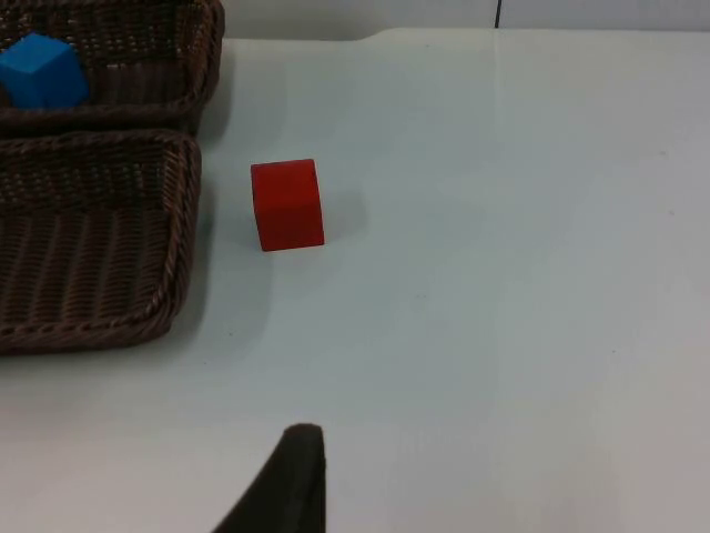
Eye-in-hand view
Q1. Split the photo with one vertical cut so the blue cube at pixel x=40, y=69 and the red cube at pixel x=284, y=188 land in different parts: is the blue cube at pixel x=40, y=69 in the right or left part?
A) left
B) right
A1. A) left

Q2. Reading the image from its top edge downward, does the blue cube at pixel x=40, y=69 come after the red cube at pixel x=284, y=188?
A) yes
B) no
A2. B) no

Q3. To set a block down between the red cube at pixel x=284, y=188 and the blue cube at pixel x=40, y=69 in the image, which side of the red cube at pixel x=284, y=188 should it go on, right or left?
A) left
B) right
A3. A) left

